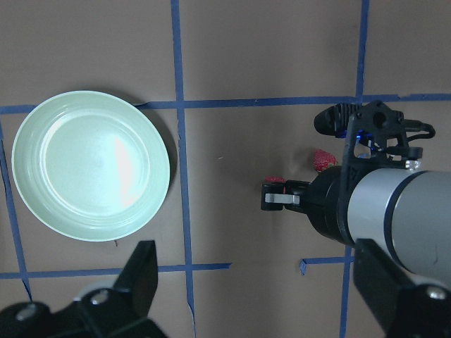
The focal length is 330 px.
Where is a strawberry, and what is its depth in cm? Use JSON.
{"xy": [325, 160], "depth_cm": 43.0}
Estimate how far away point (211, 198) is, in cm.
46.3
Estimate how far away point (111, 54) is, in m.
0.411
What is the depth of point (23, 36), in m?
0.401
